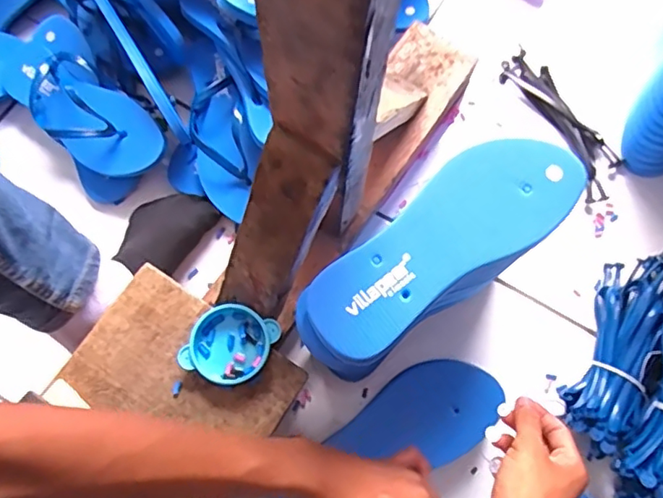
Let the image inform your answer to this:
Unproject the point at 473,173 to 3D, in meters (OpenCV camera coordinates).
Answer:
(0.112, -0.059, 0.436)

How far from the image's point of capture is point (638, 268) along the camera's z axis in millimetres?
619

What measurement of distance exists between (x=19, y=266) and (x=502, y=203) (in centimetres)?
39.6

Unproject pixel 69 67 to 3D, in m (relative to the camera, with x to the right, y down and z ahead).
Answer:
(-0.306, -0.212, 0.658)

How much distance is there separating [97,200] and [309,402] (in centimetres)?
35.3

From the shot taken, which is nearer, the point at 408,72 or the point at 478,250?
the point at 478,250

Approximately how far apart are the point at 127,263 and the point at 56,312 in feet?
0.36

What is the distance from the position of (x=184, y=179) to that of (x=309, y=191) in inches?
11.55

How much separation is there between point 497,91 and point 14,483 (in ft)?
2.12

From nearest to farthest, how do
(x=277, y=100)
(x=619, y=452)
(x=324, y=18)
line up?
1. (x=324, y=18)
2. (x=277, y=100)
3. (x=619, y=452)

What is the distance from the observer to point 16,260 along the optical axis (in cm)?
46.4

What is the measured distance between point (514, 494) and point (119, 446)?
27.3cm

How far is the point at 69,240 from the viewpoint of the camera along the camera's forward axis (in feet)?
1.71

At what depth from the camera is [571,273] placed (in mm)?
644

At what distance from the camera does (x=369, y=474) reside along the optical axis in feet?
1.49

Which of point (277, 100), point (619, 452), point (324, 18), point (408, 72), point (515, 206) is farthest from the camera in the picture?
point (408, 72)

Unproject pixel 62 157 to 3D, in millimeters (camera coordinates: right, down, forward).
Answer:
(-368, -125, 771)

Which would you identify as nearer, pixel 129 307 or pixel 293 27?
pixel 293 27

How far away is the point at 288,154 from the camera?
42.4cm

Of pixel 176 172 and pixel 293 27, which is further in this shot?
pixel 176 172

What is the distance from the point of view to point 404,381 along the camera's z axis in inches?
22.55

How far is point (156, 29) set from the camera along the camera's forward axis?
631 mm

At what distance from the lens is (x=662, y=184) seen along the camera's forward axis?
73.1cm
